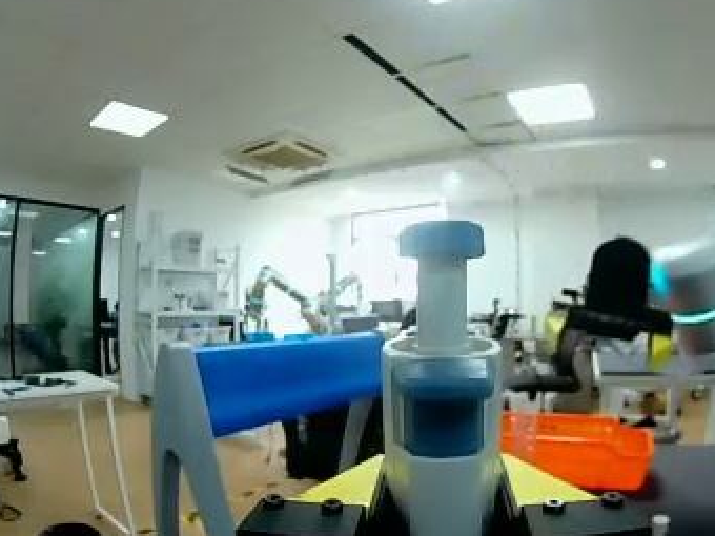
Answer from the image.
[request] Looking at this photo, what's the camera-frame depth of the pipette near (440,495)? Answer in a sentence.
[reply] From the viewpoint of this photo, the pipette near (440,495) is 0.08 m away.
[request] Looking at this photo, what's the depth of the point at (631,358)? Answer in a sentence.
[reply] From the viewpoint of this photo, the point at (631,358) is 2.06 m away.
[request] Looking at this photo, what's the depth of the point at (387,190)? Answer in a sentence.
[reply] From the viewpoint of this photo, the point at (387,190) is 5.47 m away.
